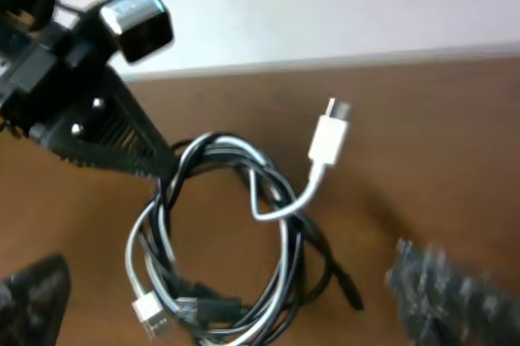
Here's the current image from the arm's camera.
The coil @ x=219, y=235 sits 31.0 cm from the gripper's fingertips.
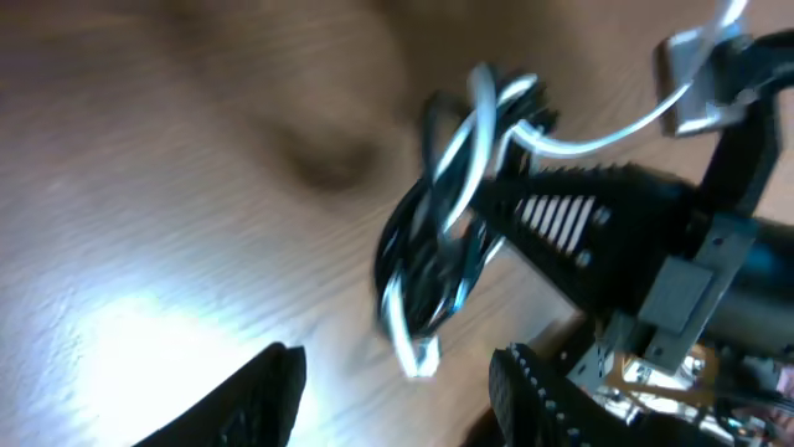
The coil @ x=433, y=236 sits 8.7 cm from the gripper's fingertips.
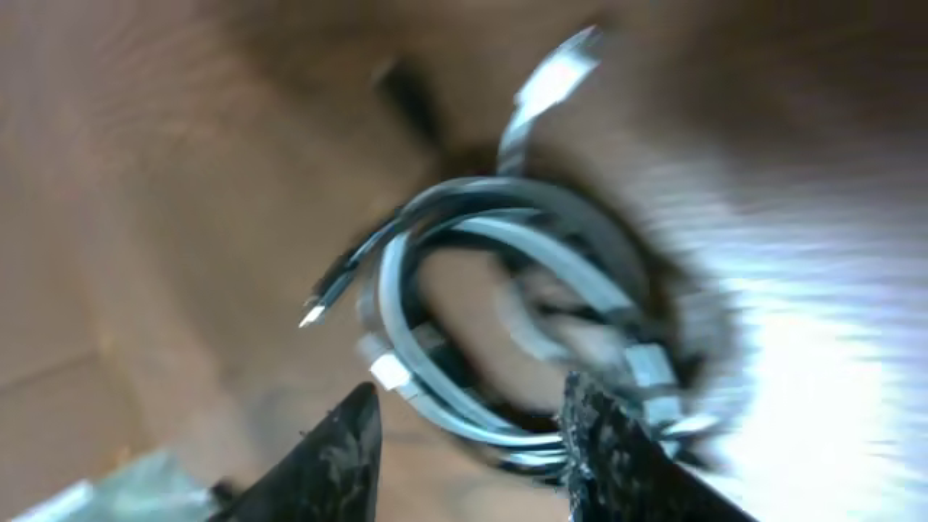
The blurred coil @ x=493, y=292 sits 9.1 cm from the gripper's fingertips.
